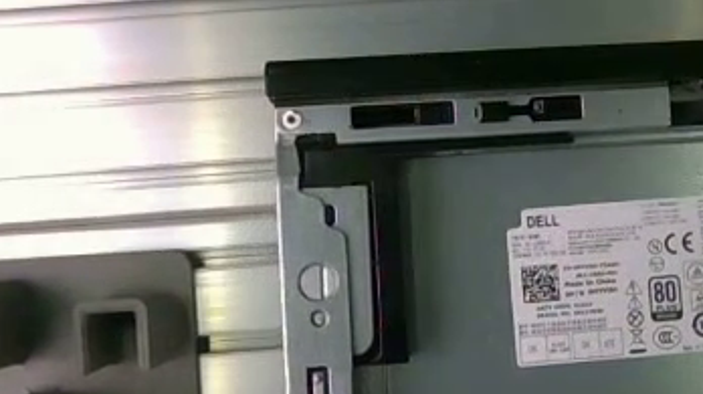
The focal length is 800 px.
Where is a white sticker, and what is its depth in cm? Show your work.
Pixel: (639, 279)
Edge pixels: (644, 201), (657, 354)
Size in pixels = √((657 - 644)² + (354 - 201)²) = 154 px
Real size ≈ 4.2 cm
Distance = focal length · real size / size in pixels = 800 · 4.2 / 154 = 21.8 cm
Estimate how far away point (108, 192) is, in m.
0.37
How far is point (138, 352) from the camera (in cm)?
35.6
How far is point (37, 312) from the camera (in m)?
0.36
